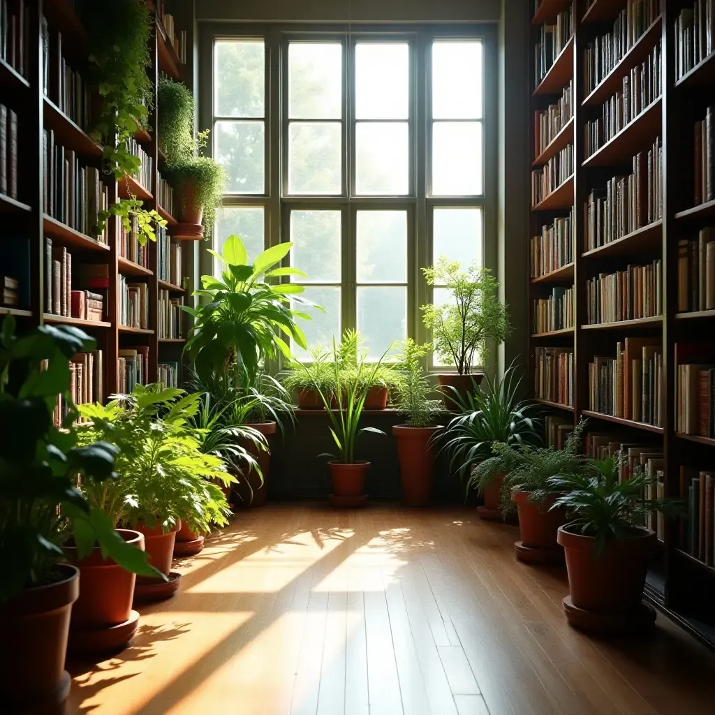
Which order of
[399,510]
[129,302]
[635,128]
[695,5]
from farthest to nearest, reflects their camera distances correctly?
[399,510] → [129,302] → [635,128] → [695,5]

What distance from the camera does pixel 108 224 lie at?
3914 mm

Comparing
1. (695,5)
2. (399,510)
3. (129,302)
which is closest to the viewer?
(695,5)

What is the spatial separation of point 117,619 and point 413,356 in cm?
316

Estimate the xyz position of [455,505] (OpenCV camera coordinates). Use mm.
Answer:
(704, 1064, 5418)

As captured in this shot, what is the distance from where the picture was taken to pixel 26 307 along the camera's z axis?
2.87 m

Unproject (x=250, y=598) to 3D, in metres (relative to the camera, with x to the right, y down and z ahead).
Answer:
(-0.46, 1.04, 3.27)

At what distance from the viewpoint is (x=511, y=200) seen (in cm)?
569

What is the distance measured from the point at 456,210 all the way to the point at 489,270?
893 mm

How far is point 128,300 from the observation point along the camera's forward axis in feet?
14.3

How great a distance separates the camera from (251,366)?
15.9ft

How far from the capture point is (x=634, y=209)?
3584 mm

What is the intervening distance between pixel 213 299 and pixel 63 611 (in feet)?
9.98

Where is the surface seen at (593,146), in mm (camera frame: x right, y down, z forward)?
(1323, -1183, 4230)

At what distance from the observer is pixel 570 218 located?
185 inches

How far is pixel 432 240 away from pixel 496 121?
41.7 inches

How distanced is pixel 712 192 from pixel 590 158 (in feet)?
4.85

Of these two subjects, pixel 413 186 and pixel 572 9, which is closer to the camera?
pixel 572 9

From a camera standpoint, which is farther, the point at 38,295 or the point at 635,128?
the point at 635,128

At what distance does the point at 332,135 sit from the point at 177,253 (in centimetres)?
160

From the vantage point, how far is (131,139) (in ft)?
14.4

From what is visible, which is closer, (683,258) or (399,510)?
(683,258)

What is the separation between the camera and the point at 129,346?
4.85 m
